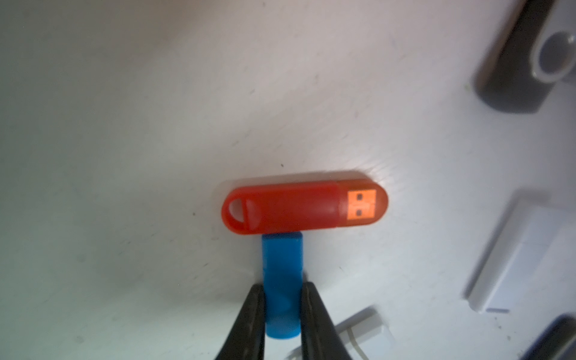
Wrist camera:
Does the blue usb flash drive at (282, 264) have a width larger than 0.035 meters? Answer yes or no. No.
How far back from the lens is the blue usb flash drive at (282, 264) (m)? 0.082 meters.
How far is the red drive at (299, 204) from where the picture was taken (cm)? 7.4 centimeters.
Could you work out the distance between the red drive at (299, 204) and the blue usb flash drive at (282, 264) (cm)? 2.6 centimeters.
